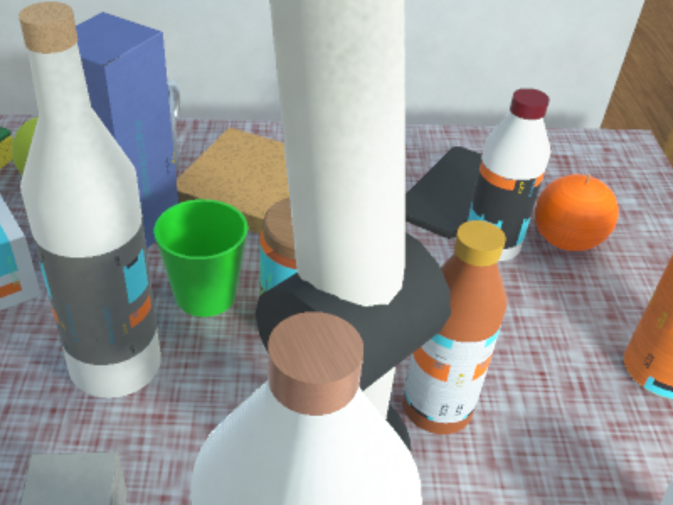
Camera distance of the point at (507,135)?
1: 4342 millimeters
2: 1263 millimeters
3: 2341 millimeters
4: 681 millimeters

4

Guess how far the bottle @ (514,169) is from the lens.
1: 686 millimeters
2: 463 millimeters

1

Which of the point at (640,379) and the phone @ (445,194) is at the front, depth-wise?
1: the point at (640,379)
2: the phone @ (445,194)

1

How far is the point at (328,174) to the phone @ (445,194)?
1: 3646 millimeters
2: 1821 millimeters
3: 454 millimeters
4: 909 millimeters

3

